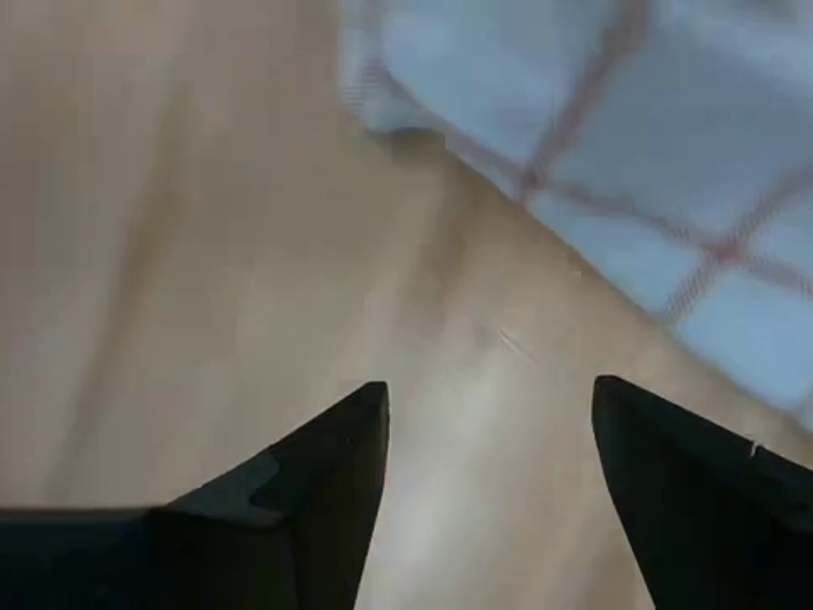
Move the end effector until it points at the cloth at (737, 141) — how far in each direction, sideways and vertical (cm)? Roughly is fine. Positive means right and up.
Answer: [+8, +5]
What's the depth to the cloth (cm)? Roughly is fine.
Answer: 18
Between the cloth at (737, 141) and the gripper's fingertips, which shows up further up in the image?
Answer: the cloth at (737, 141)
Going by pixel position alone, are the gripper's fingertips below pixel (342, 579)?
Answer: no
